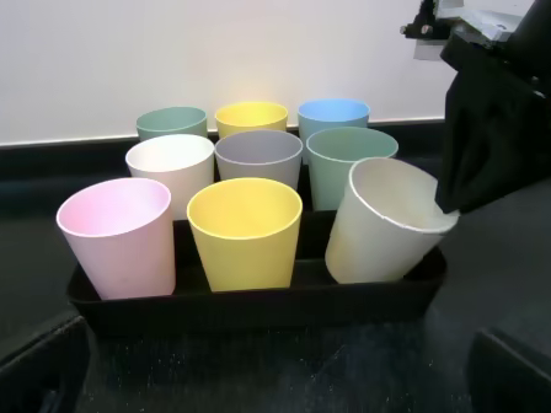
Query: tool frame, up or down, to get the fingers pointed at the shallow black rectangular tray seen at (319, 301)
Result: down
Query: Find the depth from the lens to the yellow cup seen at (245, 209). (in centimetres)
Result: 29.6
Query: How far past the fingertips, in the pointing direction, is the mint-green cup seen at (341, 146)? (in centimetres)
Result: 28.8
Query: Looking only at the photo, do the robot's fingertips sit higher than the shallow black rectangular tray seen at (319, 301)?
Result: no
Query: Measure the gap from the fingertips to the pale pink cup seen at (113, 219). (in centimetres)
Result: 23.6
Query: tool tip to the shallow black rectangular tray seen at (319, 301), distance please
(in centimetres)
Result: 17.6
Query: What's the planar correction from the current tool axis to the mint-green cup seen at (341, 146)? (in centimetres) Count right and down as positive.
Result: (+5.8, +2.6)
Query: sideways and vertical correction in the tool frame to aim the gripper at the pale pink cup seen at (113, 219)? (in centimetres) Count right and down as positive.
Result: (-12.2, +5.9)
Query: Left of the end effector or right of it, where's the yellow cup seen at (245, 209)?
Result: left
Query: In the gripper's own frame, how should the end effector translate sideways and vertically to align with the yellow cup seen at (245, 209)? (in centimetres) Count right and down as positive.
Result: (-2.2, +5.0)
